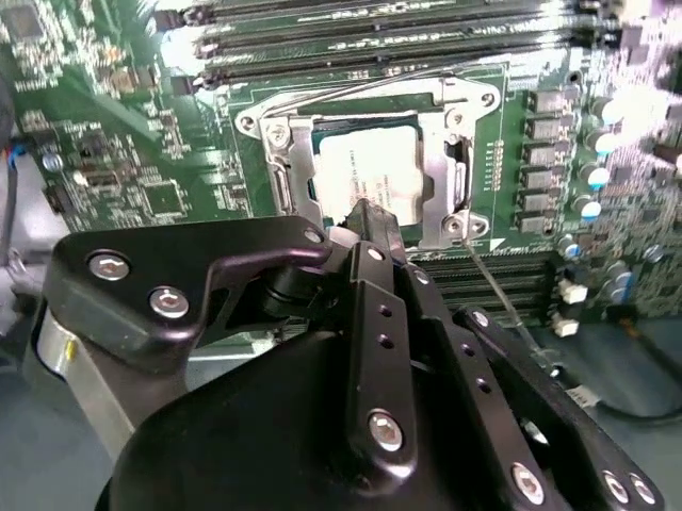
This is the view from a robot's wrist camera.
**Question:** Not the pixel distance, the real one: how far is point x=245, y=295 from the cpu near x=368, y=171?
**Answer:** About 0.08 m.

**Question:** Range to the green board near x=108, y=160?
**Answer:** About 0.18 m.

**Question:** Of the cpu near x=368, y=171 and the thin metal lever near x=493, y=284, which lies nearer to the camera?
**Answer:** The cpu.

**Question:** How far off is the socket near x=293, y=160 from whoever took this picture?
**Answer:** About 0.17 m.

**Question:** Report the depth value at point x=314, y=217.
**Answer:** About 0.18 m.

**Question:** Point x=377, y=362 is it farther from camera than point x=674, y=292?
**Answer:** No.

